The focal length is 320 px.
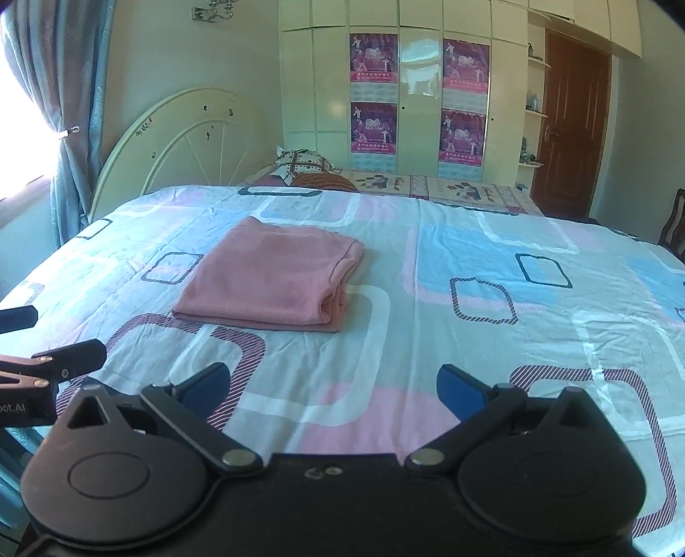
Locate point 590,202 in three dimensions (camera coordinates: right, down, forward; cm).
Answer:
(284.0, -101.7, 263.7)

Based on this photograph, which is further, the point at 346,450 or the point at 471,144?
the point at 471,144

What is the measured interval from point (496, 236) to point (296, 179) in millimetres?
1258

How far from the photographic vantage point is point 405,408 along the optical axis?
0.32 m

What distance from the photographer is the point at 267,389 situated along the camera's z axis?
342mm

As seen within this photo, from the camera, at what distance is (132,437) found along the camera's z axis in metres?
0.06

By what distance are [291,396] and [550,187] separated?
3508 mm

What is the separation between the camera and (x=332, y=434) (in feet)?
0.97

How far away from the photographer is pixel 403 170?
8.331 feet

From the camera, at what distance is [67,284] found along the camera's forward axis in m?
0.50

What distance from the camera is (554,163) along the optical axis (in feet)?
8.31

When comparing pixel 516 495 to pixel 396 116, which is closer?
pixel 516 495

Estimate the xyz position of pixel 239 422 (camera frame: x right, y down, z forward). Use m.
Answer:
(-0.101, 0.135, 0.305)

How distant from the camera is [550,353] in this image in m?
0.36

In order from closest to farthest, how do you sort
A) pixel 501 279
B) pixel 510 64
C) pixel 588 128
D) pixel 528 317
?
1. pixel 528 317
2. pixel 501 279
3. pixel 510 64
4. pixel 588 128

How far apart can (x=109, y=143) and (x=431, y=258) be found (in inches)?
49.18

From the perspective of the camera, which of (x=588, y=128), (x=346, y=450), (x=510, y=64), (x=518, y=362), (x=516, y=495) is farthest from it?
(x=588, y=128)

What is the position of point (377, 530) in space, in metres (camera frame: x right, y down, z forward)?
(0.006, 0.037, 0.040)

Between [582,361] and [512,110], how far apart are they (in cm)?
257.7

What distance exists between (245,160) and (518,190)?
1880mm

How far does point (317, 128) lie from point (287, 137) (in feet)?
0.92

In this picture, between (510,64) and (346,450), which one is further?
(510,64)

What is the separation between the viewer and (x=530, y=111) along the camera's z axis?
2.10m
